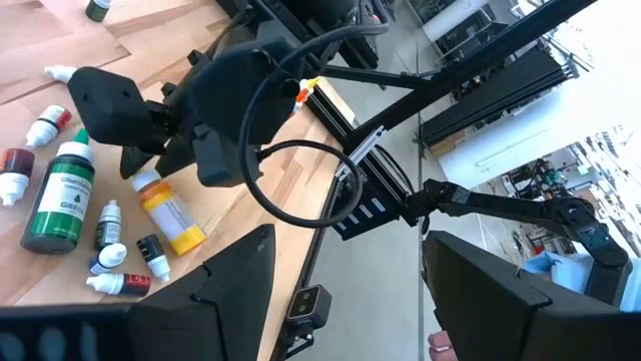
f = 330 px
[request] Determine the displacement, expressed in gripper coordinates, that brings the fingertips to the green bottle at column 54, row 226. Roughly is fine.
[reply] 22 cm left, then 6 cm down, then 12 cm forward
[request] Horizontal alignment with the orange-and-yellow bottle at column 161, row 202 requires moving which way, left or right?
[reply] left
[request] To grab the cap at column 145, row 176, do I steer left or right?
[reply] left
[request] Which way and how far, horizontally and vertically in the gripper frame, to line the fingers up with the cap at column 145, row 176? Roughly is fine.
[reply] 19 cm left, then 5 cm down
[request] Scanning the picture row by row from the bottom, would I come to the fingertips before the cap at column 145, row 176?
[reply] yes
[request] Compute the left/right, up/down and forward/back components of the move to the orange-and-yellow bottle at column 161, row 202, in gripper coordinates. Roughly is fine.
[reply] 17 cm left, then 7 cm down, then 20 cm forward
